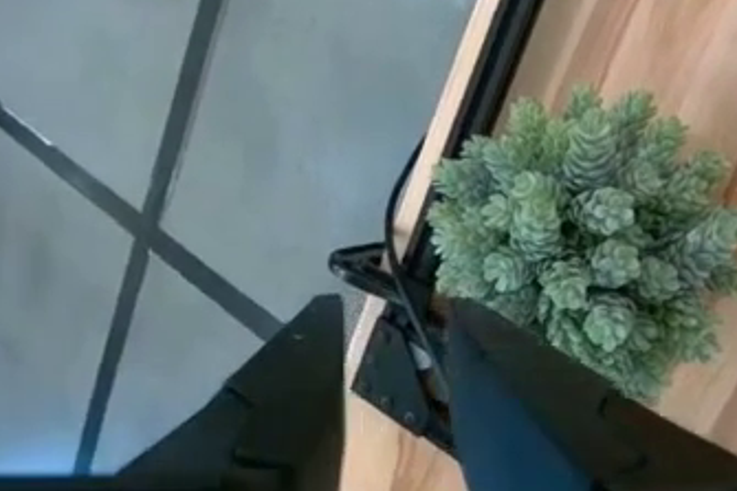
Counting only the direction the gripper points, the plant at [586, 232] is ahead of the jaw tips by 7.3 in.
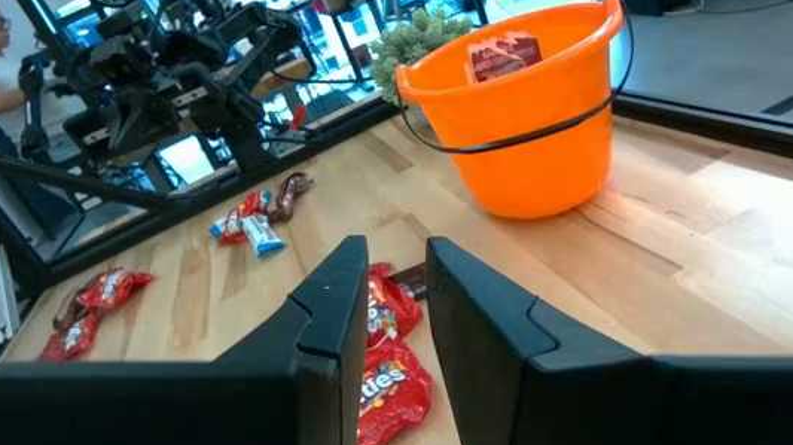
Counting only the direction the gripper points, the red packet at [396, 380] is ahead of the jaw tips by 5.5 in.
